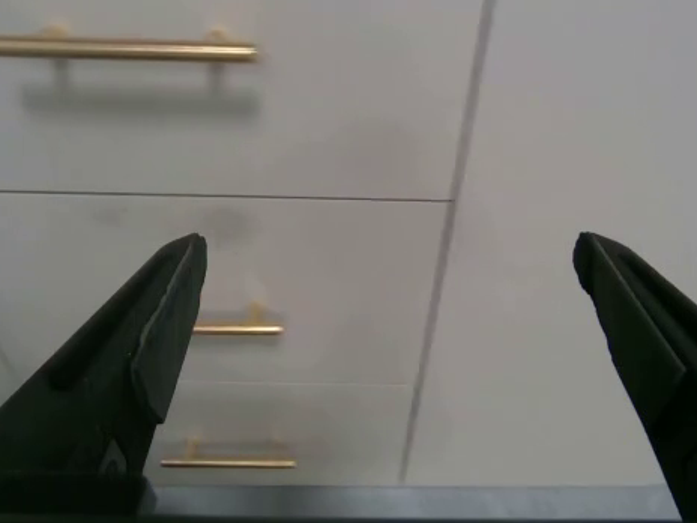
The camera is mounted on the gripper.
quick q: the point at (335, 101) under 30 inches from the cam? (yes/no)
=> Yes
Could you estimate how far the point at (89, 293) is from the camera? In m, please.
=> 0.417
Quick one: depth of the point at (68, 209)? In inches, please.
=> 14.1
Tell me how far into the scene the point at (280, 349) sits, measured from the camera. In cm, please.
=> 47.3
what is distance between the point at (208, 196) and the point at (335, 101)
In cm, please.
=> 11.7
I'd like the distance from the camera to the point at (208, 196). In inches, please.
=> 14.1
